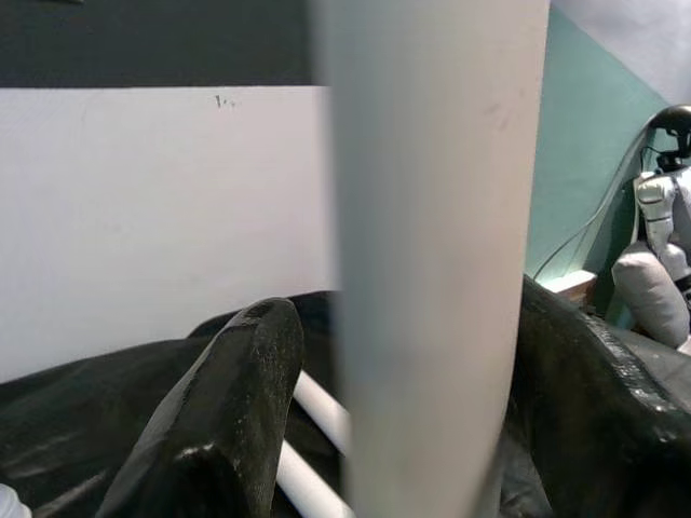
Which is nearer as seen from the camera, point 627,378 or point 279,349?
point 627,378

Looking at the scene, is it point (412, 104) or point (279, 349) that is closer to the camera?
point (412, 104)

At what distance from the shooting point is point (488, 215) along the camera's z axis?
0.214 feet

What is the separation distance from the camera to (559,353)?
2.70 inches

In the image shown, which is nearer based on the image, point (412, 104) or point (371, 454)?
point (412, 104)

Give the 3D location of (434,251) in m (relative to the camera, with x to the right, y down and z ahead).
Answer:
(0.013, -0.001, 0.065)

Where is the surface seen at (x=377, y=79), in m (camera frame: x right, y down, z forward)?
(0.004, -0.025, 0.061)

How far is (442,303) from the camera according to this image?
0.067 m

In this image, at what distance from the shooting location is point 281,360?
0.082 meters

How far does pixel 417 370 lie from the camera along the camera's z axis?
0.231 ft

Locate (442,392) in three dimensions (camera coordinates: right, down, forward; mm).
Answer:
(15, 22, 71)

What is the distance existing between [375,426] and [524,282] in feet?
0.125

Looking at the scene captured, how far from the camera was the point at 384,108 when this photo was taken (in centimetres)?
6.2

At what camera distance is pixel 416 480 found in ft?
0.258

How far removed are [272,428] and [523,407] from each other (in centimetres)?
4.4

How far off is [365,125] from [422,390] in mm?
43

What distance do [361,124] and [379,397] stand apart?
0.045m

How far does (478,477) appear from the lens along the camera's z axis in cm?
7.7

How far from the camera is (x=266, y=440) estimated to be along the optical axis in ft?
0.231
